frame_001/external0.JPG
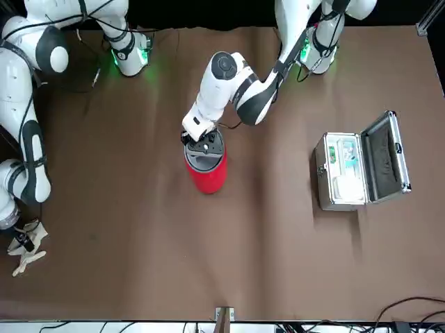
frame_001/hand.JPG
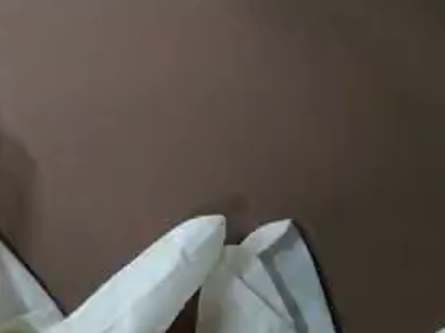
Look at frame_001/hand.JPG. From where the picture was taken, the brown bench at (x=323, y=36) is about 22cm away.
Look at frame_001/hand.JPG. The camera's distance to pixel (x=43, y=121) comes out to 19cm.
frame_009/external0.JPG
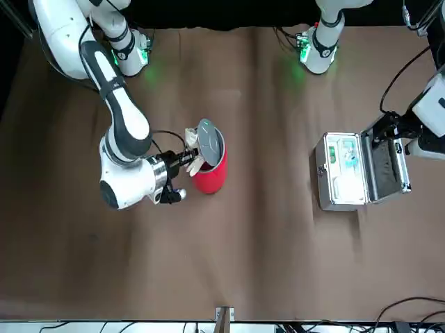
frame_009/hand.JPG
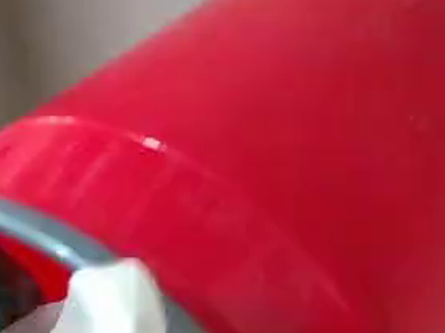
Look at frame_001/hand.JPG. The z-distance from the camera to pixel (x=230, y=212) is 19cm.
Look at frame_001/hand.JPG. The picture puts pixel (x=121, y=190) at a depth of 18cm.
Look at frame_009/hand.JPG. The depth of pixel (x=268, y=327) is 15cm.
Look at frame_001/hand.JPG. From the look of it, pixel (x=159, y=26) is 21cm from the camera.
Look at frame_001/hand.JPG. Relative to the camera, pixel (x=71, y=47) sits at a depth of 20cm.
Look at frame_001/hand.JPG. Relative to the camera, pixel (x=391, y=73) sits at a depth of 21cm.
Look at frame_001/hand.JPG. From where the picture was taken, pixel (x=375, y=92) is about 21cm away.
